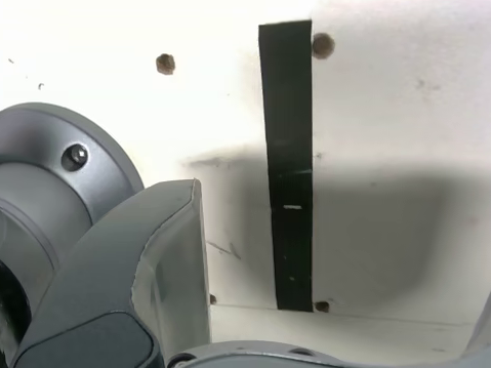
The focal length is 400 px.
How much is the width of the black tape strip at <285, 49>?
1.9 centimeters

